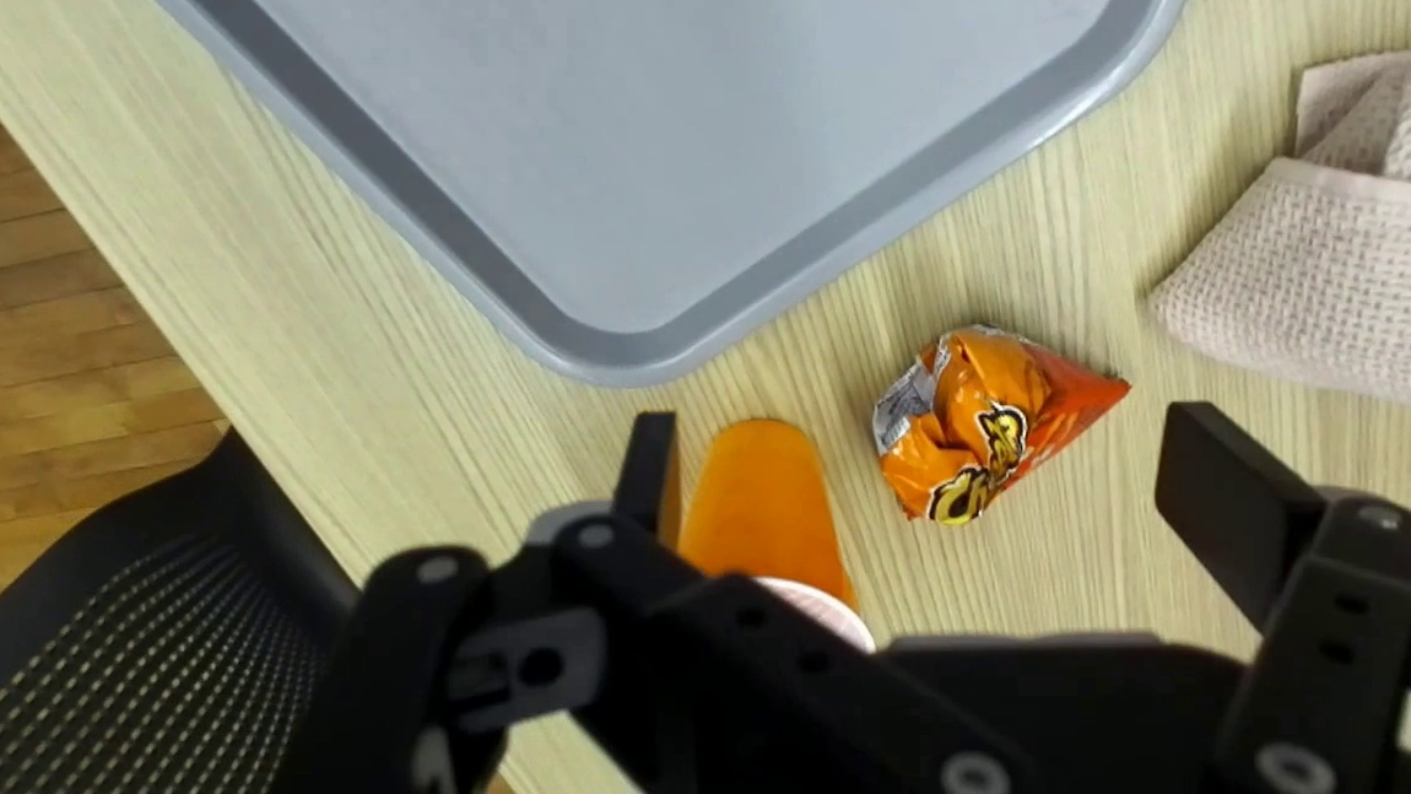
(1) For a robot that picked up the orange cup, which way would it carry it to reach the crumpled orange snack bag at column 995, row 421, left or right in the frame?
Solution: Right
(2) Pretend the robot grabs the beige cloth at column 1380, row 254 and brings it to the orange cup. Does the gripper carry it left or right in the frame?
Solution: Left
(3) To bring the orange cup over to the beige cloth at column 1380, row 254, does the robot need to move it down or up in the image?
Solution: Up
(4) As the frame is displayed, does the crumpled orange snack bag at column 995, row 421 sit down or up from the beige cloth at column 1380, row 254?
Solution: Down
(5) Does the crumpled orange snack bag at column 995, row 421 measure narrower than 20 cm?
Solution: Yes
